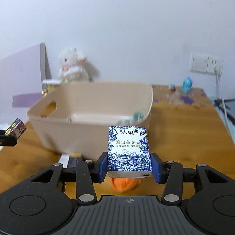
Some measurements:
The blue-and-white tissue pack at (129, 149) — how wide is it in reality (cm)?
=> 4.1 cm
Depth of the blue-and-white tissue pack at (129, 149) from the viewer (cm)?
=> 14.0 cm
